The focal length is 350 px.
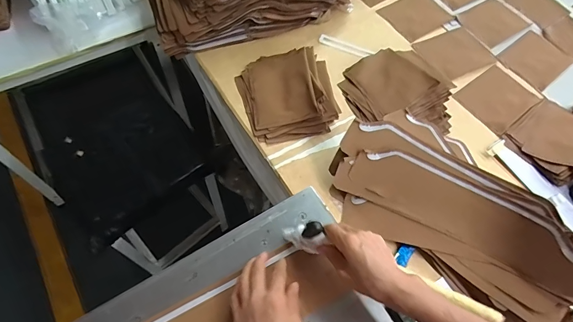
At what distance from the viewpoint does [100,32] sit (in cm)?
97.9

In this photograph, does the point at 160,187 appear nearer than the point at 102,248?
No

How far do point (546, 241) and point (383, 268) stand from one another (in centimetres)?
33.3

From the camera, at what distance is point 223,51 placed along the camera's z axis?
0.887 m

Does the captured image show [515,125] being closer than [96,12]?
Yes

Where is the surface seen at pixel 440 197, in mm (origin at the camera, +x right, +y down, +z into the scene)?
(286, 67, 653)

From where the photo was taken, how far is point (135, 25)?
102.0 centimetres

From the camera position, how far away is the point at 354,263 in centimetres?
42.9

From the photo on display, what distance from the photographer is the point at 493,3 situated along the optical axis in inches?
43.24

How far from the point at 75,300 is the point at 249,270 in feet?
3.883

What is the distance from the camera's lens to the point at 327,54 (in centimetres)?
89.1

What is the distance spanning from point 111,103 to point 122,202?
0.996 m

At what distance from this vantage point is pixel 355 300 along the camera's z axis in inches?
20.12

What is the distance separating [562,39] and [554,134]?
15.20 inches

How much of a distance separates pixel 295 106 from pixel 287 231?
1.085ft

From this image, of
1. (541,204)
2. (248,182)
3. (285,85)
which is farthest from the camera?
(248,182)

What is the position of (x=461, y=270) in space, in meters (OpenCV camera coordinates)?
(0.312, 0.196, 0.628)

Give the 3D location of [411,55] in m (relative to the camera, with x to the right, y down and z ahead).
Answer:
(0.313, -0.265, 0.882)

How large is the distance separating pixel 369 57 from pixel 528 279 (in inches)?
22.81

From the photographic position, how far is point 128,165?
0.925 meters

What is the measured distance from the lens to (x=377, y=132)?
0.674 meters

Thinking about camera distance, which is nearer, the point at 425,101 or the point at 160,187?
the point at 425,101

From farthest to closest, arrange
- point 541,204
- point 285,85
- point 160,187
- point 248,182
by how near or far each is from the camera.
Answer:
1. point 248,182
2. point 160,187
3. point 285,85
4. point 541,204
